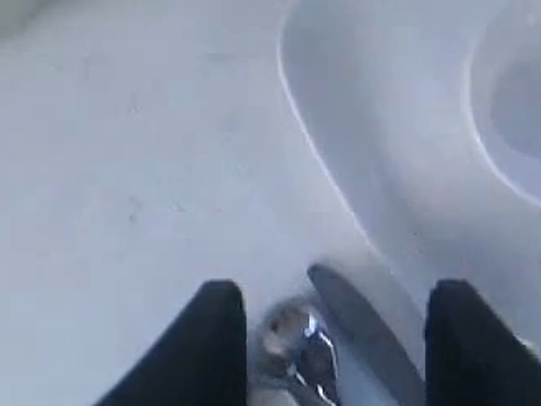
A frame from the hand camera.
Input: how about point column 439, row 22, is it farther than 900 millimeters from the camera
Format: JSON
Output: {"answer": false}
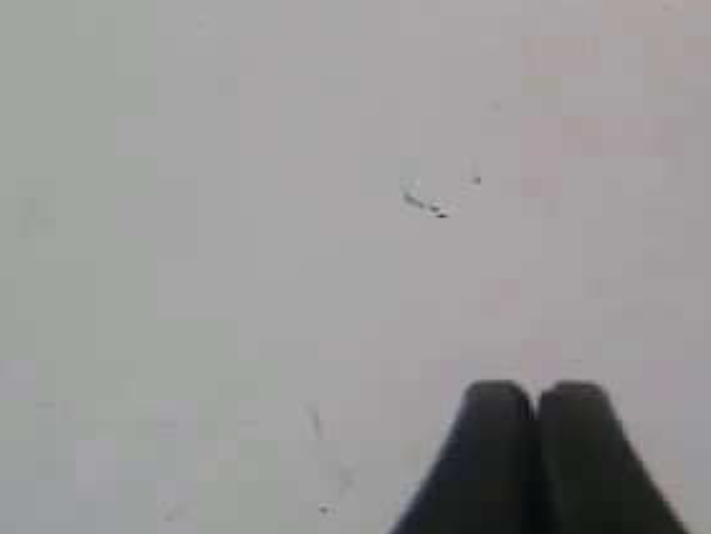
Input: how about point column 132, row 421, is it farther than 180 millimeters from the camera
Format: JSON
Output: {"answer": true}
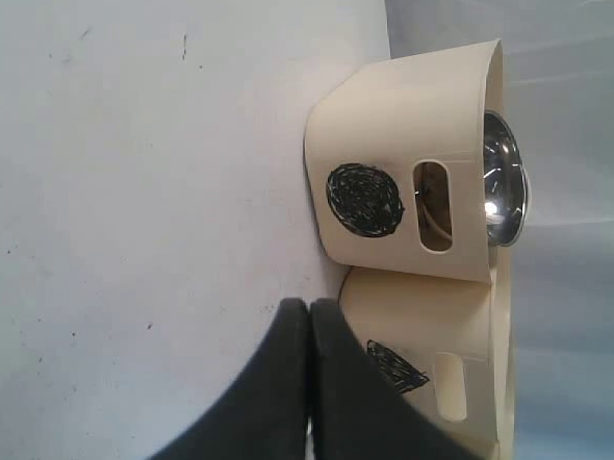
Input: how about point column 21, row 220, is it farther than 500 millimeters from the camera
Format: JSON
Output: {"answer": false}
